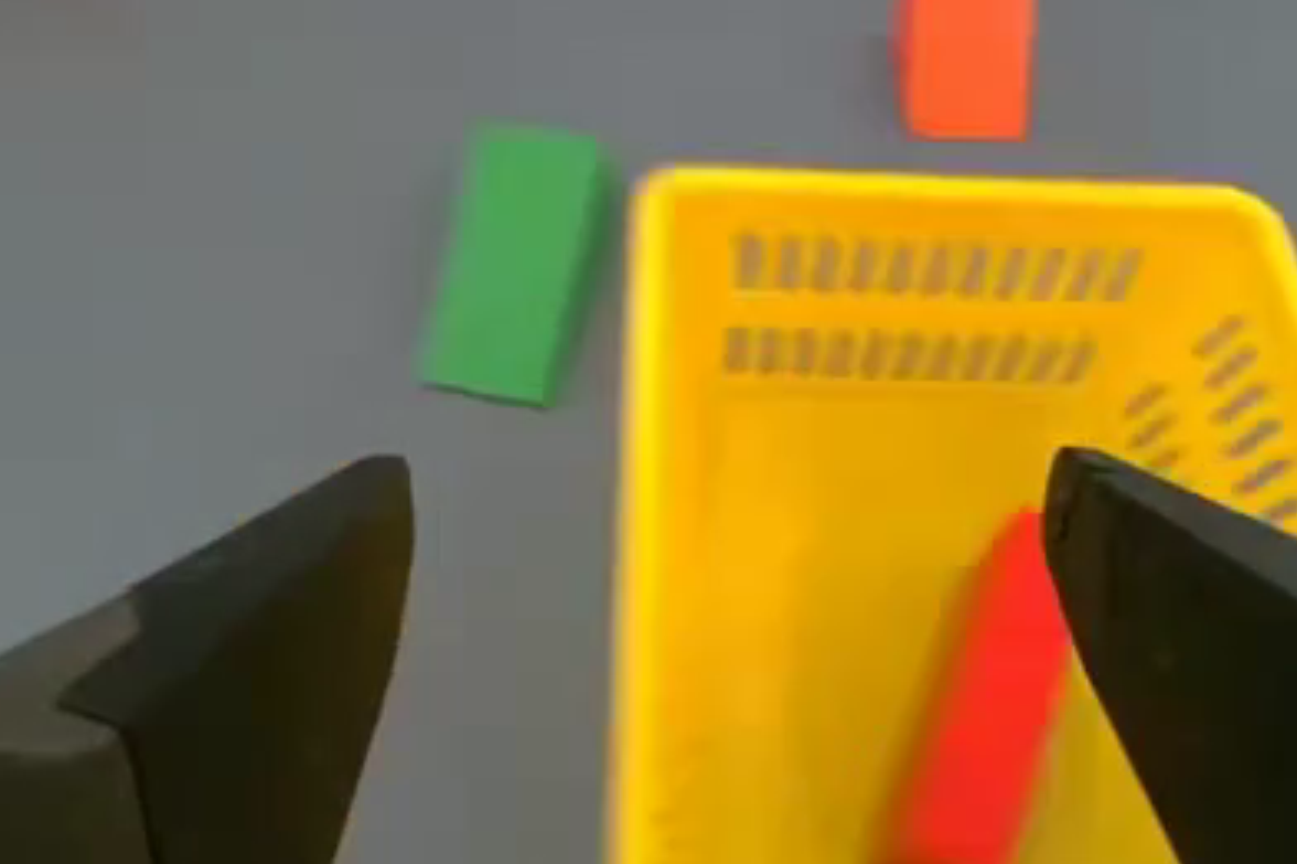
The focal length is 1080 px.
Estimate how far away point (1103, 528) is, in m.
0.093
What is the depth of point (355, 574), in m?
0.089
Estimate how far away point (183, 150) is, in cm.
26.7
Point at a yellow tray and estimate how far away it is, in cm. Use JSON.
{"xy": [719, 544], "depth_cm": 21.2}
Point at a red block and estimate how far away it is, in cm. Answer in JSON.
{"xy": [981, 710], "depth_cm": 17.8}
